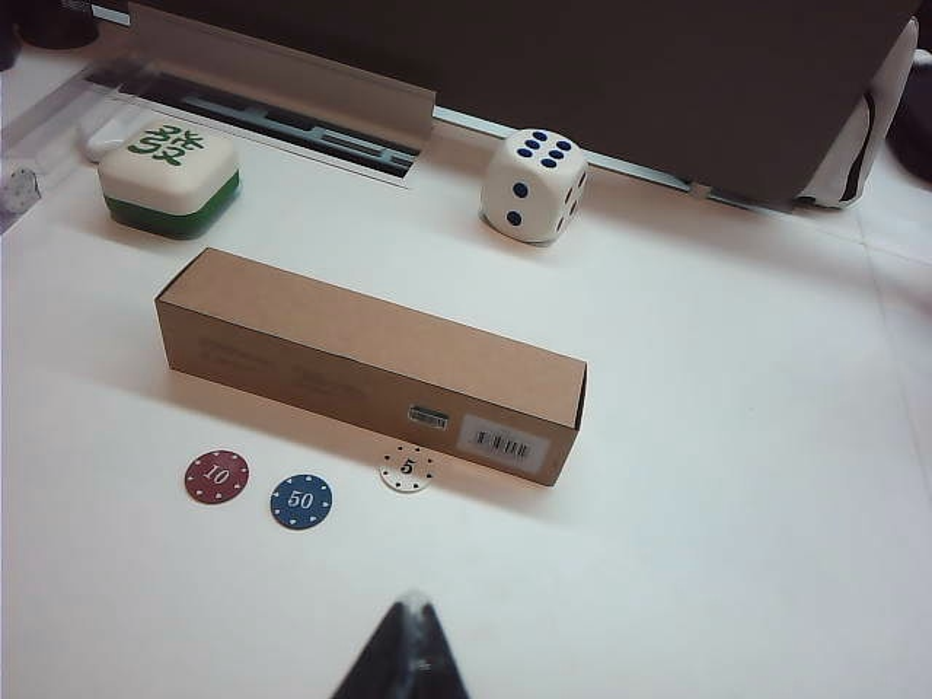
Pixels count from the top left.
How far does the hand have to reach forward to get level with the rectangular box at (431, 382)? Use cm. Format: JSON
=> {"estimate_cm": 29.5}
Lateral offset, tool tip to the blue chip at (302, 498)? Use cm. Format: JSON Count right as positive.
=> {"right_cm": -10.9}
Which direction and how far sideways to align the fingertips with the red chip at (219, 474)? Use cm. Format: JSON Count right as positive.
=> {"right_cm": -16.3}
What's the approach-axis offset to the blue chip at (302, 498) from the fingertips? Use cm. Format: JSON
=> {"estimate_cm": 25.3}
